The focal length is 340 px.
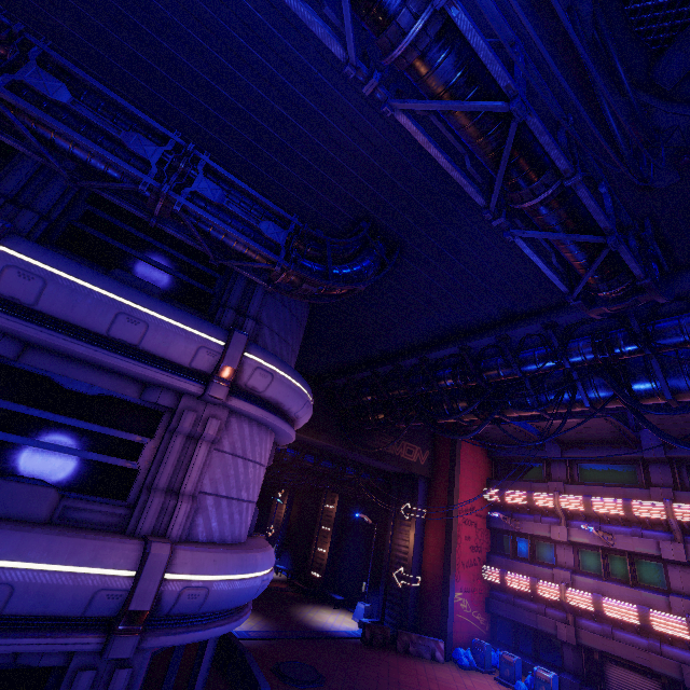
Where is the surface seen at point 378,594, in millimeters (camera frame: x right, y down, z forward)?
(2303, 16922, 23391)

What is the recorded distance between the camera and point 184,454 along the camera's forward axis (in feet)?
26.2

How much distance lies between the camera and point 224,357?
8055mm

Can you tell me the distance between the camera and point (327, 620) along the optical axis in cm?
2108

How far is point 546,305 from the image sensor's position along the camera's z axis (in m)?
10.6

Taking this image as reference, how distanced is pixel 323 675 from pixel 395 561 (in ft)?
32.2

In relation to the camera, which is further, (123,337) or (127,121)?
(123,337)

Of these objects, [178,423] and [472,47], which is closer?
[472,47]

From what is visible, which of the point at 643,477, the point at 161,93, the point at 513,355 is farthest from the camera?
the point at 643,477

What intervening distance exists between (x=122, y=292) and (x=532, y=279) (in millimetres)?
10227

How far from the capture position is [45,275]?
6.44 metres

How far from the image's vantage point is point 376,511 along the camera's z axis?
26.6 m

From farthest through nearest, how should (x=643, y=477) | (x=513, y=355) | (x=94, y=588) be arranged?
(x=643, y=477) > (x=513, y=355) > (x=94, y=588)

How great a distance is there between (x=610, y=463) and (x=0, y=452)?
26328 millimetres

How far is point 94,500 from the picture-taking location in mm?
7023

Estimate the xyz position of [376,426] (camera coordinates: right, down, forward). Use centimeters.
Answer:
(171, 436, 1850)

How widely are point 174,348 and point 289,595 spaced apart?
2492 cm

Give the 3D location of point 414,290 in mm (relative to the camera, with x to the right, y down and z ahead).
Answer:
(2246, -1758, 11141)

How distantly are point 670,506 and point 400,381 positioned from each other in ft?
47.4

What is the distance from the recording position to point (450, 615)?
19.4 meters

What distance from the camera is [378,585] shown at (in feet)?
77.7

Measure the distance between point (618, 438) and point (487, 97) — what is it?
876 inches

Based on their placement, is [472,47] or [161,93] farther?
[161,93]
